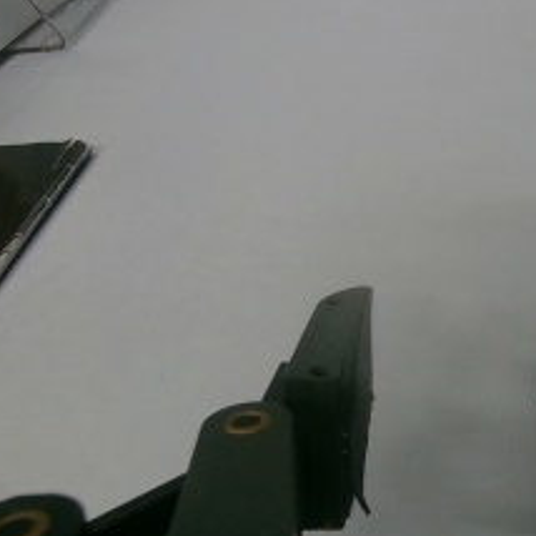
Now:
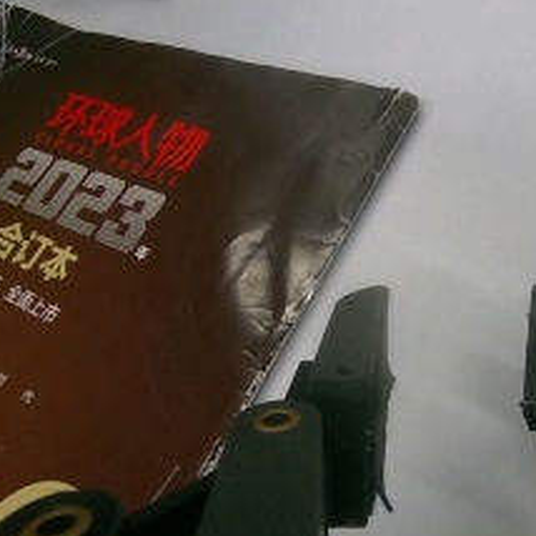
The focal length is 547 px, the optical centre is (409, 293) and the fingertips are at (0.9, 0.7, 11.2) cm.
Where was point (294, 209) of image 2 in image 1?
out of view
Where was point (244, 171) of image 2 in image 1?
out of view
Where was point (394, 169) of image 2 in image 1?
[68, 195]
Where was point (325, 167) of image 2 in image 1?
[15, 204]
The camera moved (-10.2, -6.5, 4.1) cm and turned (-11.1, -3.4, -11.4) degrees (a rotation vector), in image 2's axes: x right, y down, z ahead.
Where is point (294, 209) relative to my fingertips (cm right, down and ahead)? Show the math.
In image 1: out of view, so can't triangulate
Estimated depth ≈ 15.9 cm
Right of the camera = (x - centre x) · depth / focal length = (294 - 409) · 15.9 / 547 = -3.3 cm
Down from the camera = (y - centre y) · depth / focal length = (209 - 293) · 15.9 / 547 = -2.4 cm
Offset = (right, down, depth) - fingertips = (-3.3, -2.4, 15.9) - (0.9, 0.7, 11.2) = (-4.2, -3.1, 4.7) cm
Between the fingers? no
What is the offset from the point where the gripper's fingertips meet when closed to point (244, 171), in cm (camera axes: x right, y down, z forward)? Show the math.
In image 1: out of view, so can't triangulate
Estimated depth ≈ 17.0 cm
Right of the camera = (x - centre x) · depth / focal length = (244 - 409) · 17.0 / 547 = -5.1 cm
Down from the camera = (y - centre y) · depth / focal length = (171 - 293) · 17.0 / 547 = -3.8 cm
Offset = (right, down, depth) - fingertips = (-5.1, -3.8, 17.0) - (0.9, 0.7, 11.2) = (-6.0, -4.5, 5.8) cm
Between the fingers? no
